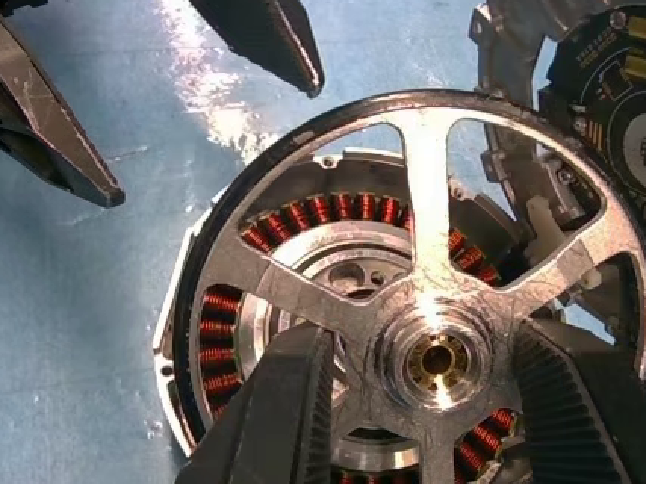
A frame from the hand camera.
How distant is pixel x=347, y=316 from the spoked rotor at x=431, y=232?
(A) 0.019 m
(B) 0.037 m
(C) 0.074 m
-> A
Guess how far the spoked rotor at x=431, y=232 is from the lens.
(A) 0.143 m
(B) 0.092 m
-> B
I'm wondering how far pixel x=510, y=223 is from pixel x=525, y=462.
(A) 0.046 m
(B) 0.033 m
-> A
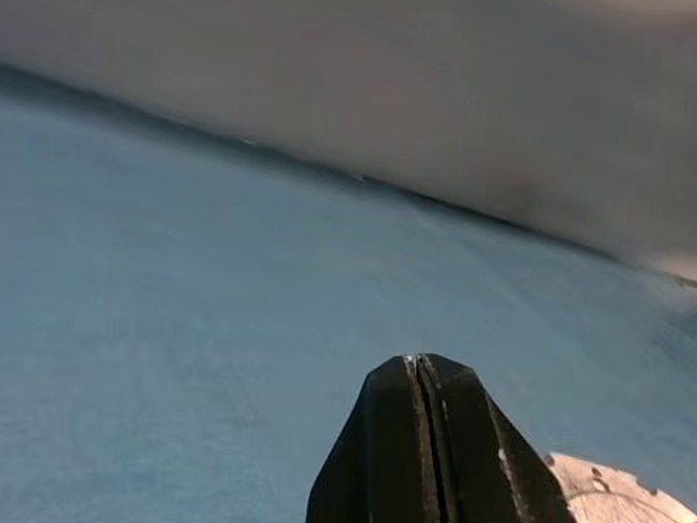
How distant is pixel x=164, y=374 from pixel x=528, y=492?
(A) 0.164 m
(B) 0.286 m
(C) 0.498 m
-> A
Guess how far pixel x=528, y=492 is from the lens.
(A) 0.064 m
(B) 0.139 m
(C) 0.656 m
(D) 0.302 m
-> A
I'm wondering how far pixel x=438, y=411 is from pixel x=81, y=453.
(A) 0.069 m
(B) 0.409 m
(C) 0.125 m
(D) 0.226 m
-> C
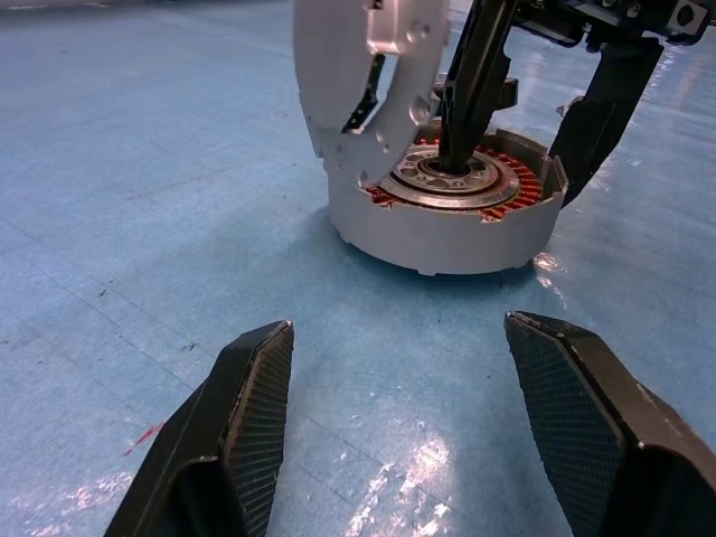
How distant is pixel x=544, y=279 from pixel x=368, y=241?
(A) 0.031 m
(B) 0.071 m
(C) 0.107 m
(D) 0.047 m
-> B
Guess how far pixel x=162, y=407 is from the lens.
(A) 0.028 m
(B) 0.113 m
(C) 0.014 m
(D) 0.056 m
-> B
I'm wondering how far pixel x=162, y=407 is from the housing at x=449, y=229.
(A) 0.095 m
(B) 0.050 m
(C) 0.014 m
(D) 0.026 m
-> A
